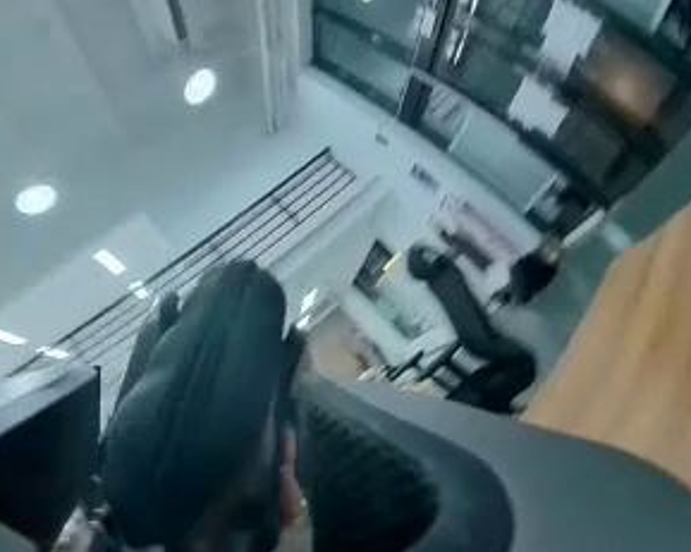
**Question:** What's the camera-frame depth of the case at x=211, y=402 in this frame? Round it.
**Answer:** 10 centimeters.

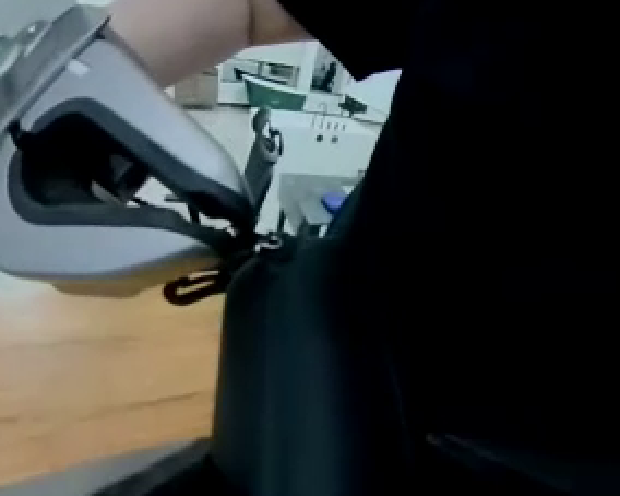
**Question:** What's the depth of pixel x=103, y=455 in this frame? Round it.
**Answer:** 32 centimeters.

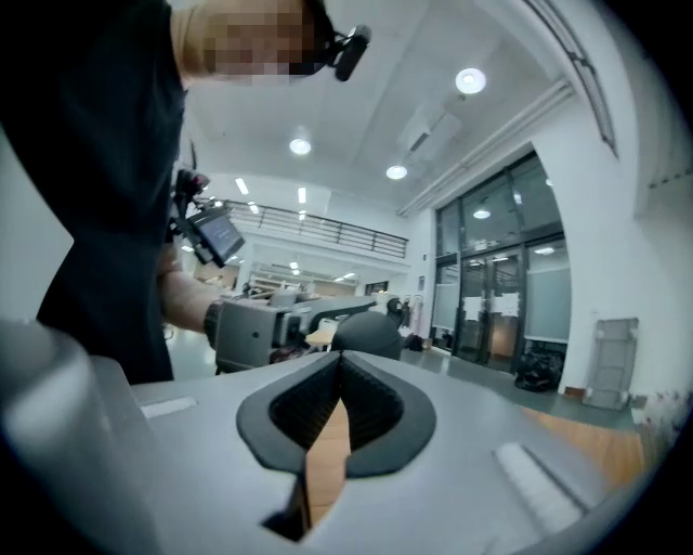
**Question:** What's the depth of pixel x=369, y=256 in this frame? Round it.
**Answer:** 482 centimeters.

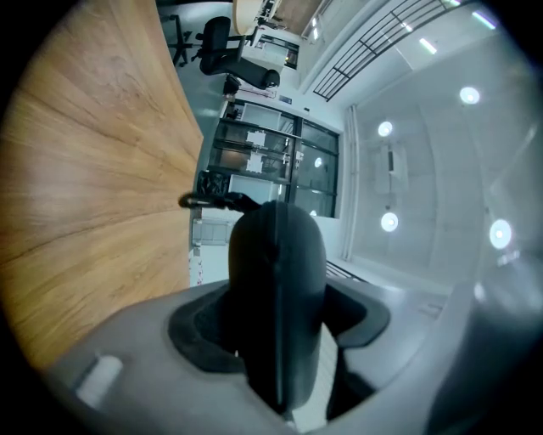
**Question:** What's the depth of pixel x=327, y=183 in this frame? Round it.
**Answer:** 412 centimeters.

